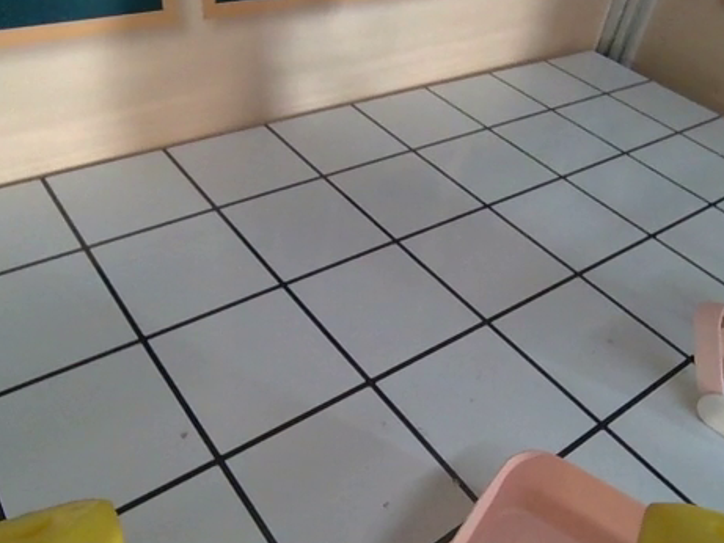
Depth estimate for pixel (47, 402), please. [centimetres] 33.7cm
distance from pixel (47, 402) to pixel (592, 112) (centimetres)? 61.2cm
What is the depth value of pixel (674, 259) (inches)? 19.7in
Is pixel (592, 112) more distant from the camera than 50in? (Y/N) N
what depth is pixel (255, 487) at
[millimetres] 312mm
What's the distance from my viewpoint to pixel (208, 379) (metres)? 0.362m
